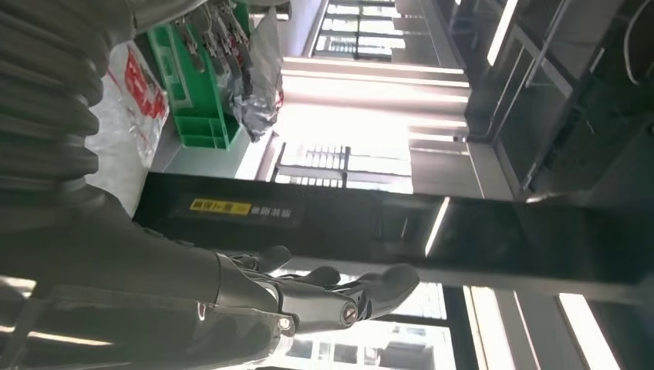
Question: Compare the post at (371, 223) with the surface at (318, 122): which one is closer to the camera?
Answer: the post at (371, 223)

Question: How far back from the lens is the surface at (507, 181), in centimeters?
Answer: 230.8 cm

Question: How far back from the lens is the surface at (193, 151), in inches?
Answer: 30.6 in

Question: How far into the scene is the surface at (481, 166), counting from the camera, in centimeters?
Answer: 242.3 cm

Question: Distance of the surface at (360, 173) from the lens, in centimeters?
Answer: 334.3 cm

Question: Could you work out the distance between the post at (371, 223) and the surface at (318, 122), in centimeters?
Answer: 222.2 cm

